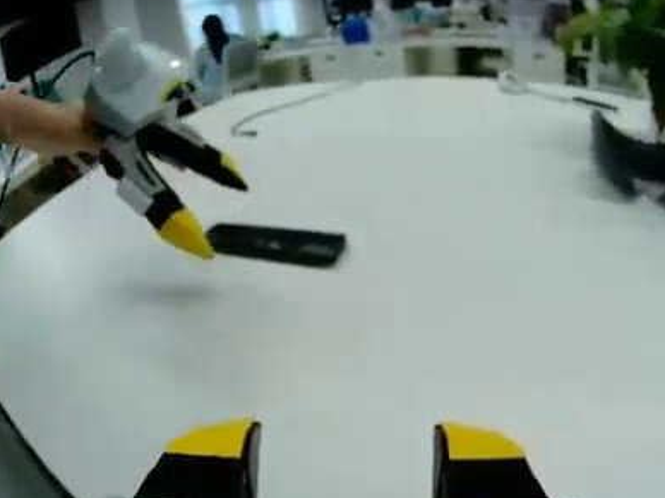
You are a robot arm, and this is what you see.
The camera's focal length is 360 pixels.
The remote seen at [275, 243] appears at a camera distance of 324 millimetres.
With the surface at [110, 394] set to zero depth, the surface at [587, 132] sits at 272 millimetres.
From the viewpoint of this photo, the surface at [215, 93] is 2529 millimetres away.
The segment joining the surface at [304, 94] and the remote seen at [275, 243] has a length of 779 millimetres.
